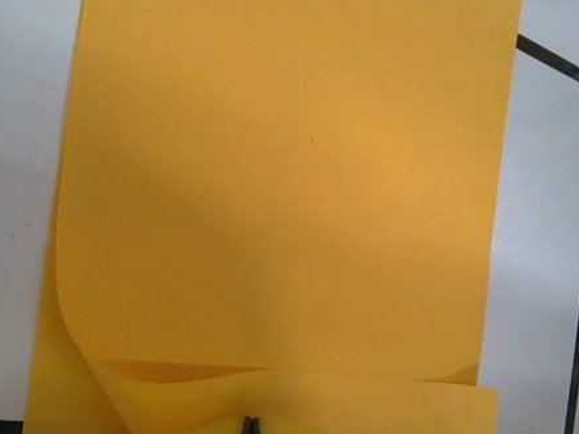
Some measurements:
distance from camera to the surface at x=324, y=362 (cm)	10
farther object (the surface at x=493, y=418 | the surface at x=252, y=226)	surface at x=493, y=418
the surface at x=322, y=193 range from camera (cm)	10
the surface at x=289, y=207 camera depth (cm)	10
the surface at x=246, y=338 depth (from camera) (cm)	9
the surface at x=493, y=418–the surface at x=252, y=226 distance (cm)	8
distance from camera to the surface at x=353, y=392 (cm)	10
